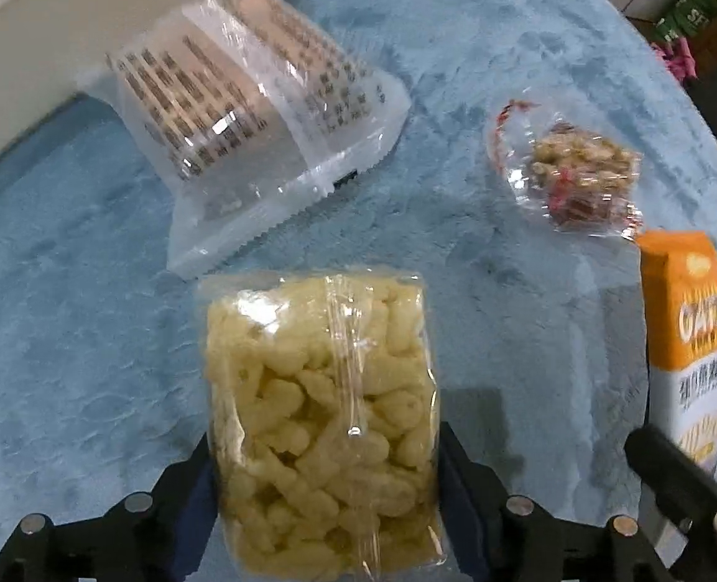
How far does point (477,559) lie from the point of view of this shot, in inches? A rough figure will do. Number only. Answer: 2
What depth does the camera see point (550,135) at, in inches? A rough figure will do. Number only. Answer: 5
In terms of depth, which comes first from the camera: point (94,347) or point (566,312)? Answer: point (94,347)
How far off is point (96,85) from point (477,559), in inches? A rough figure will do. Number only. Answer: 9
